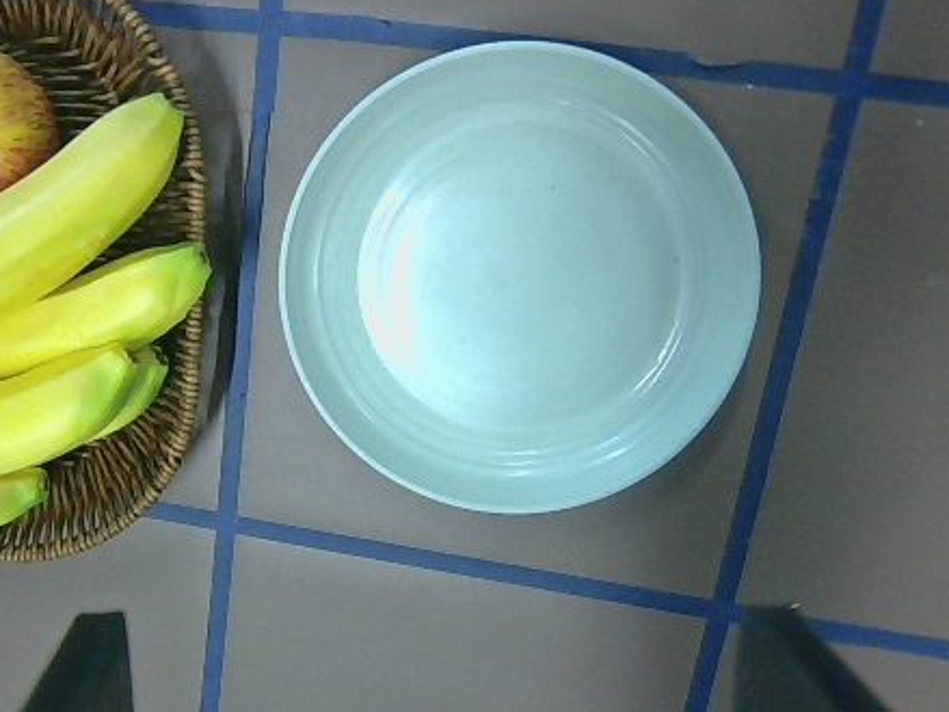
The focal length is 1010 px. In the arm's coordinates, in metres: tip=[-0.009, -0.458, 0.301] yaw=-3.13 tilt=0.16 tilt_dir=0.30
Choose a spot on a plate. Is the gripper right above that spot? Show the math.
Plate: pixel (522, 252)
Going straight down, the gripper lands at: (502, 306)
Error right in the image ≈ 0.007 m
Error up in the image ≈ 0.023 m
Image right, in the arm's axes = (cos(yaw), sin(yaw)) = (cos(-3.13), sin(-3.13)) = (-1.000, -0.012)
Image up, in the arm's axes = (-sin(yaw), cos(yaw)) = (0.012, -1.000)
Move = error right × image right + error up × image up = 0.007 × (-1.000, -0.012) + 0.023 × (0.012, -1.000) = (-0.007, -0.023) m
Goal = tip + move = (-0.009, -0.458) + (-0.007, -0.023) = (-0.016, -0.481) m
Length of the move = √((-0.007)² + (-0.023)²) = 0.024 m
Lined up (within 0.02 m)? 0.024 ≥ 0.02, so no
